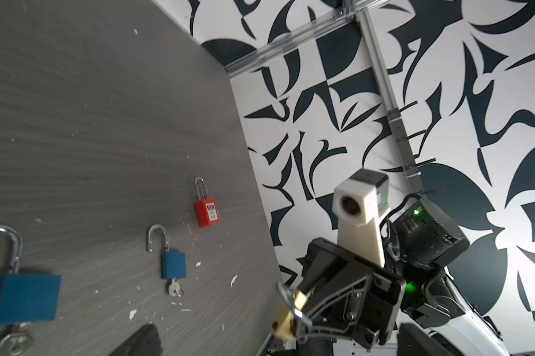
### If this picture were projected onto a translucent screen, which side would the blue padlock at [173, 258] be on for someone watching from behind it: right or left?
right

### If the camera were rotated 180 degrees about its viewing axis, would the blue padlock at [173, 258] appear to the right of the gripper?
yes

